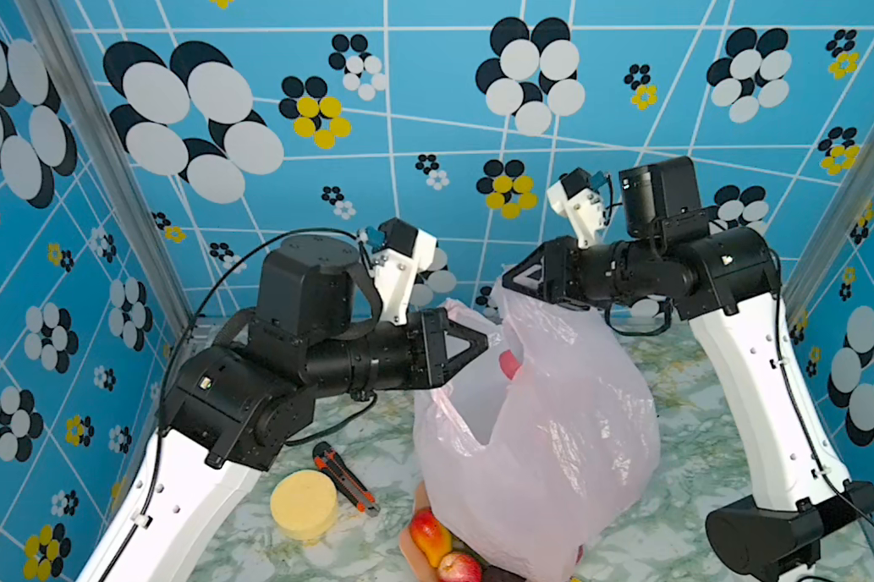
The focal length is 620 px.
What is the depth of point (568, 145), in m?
0.984
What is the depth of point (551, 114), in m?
0.952
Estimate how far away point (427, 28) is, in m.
0.860
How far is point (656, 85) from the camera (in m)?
0.923
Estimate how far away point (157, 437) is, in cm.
41.6
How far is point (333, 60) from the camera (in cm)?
89.0
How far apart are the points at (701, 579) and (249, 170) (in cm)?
94.6
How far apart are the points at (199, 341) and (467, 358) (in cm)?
81.6
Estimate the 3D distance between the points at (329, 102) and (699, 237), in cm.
61.4
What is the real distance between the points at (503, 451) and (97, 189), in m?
0.797
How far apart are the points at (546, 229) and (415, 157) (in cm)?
26.8
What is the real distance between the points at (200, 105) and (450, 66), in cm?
38.1
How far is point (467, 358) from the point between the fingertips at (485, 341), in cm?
3.2
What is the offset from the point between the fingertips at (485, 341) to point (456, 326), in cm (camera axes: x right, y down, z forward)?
-2.8, -1.1, -3.2
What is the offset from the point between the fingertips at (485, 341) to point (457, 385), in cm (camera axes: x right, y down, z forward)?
-2.7, 4.2, -2.2
